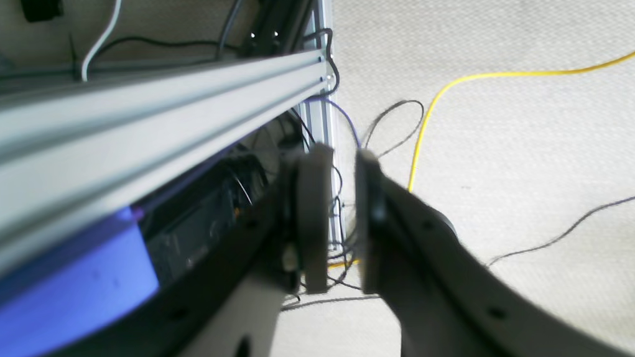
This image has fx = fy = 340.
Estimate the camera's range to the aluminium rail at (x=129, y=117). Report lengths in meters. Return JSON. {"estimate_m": 0.19}
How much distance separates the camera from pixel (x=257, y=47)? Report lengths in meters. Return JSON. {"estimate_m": 0.40}
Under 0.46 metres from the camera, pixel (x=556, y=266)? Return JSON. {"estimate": false}
